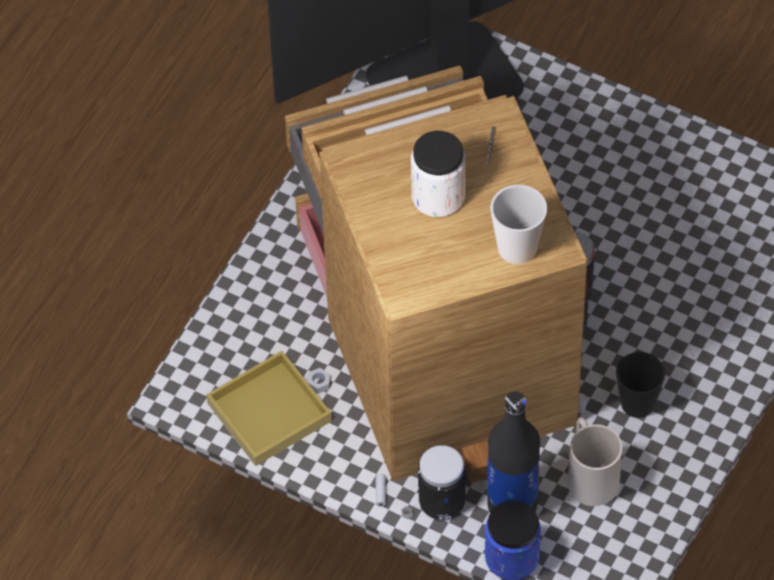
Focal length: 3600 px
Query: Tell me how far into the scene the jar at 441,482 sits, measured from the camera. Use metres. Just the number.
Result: 5.3
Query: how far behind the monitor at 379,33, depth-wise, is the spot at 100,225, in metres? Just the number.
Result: 1.1
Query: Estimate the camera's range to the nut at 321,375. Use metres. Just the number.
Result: 5.5
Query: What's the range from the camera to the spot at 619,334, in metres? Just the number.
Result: 5.6
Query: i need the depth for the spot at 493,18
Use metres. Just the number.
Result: 7.0
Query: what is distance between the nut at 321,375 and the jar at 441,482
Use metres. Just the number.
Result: 0.3
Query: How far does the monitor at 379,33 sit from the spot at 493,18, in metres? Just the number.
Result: 1.4
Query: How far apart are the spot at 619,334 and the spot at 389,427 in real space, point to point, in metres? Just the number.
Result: 0.5
